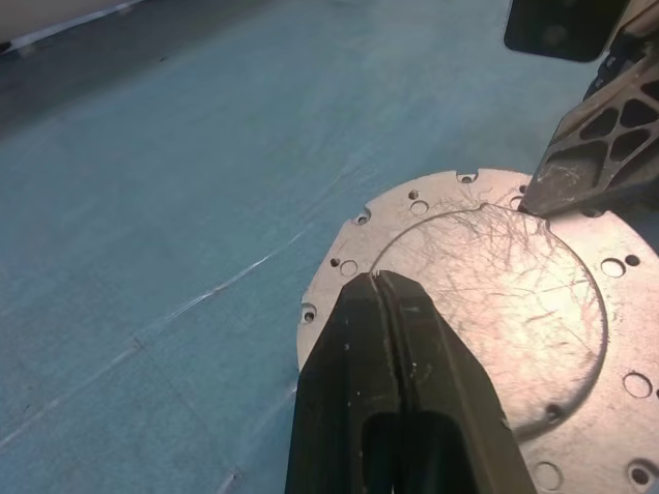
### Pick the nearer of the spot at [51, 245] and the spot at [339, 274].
The spot at [339, 274]

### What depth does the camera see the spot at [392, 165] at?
Around 21.9 centimetres

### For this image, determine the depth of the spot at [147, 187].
Around 23.7 centimetres

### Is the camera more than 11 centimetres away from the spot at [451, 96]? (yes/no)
Yes

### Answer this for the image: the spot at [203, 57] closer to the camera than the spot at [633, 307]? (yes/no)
No

